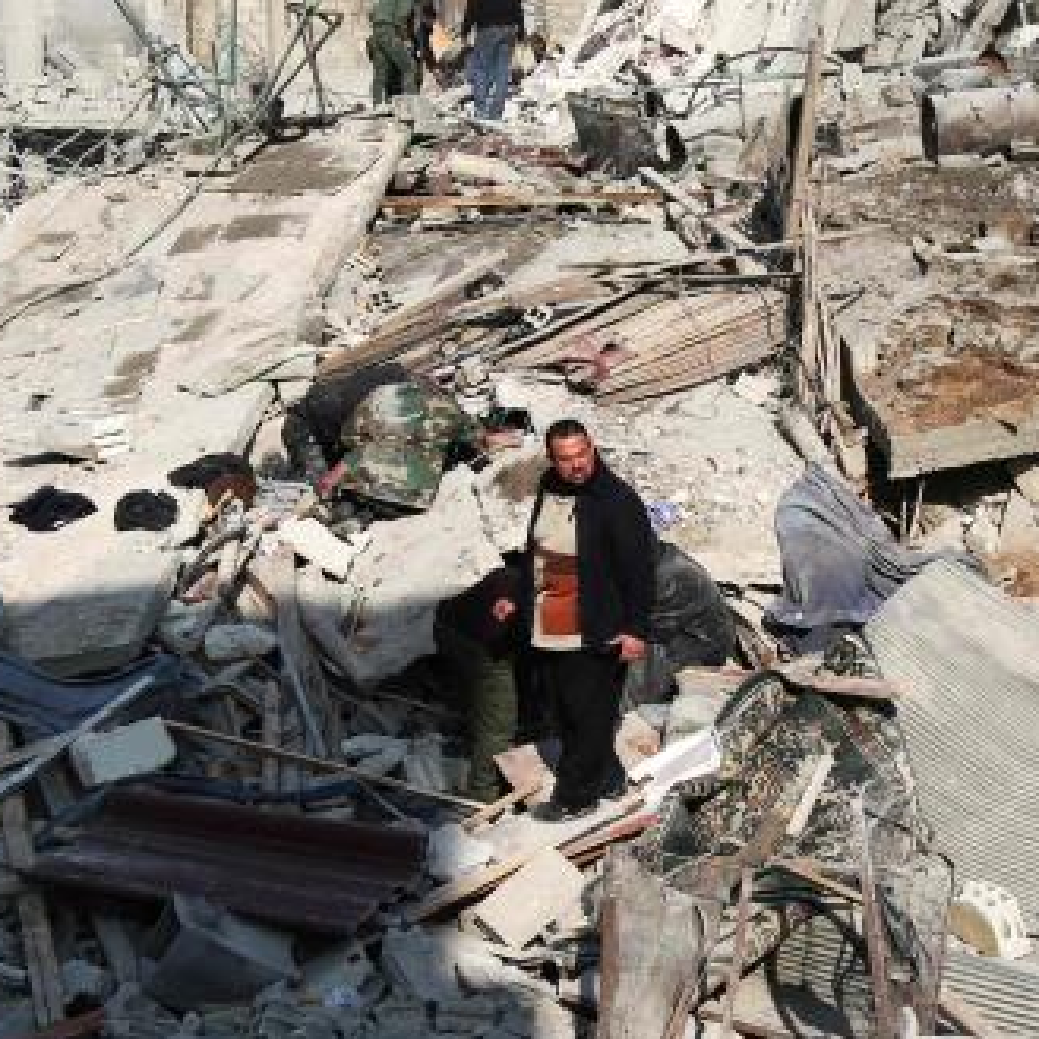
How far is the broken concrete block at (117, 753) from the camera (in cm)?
655.9
